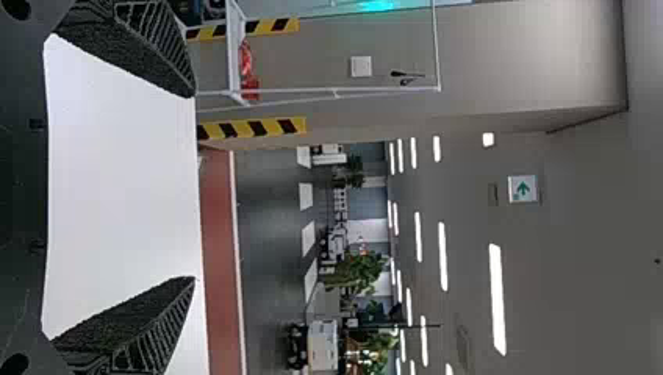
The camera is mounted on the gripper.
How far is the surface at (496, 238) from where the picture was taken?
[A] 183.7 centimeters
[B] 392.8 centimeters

[B] 392.8 centimeters

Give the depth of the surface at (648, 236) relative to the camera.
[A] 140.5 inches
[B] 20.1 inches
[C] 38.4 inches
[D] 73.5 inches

[D] 73.5 inches

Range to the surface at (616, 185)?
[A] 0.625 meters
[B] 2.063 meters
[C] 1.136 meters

[B] 2.063 meters

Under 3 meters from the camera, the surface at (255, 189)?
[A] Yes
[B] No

[B] No

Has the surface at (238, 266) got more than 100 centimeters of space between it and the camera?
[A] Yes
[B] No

[A] Yes

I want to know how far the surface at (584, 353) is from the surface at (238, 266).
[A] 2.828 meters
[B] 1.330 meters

[A] 2.828 meters

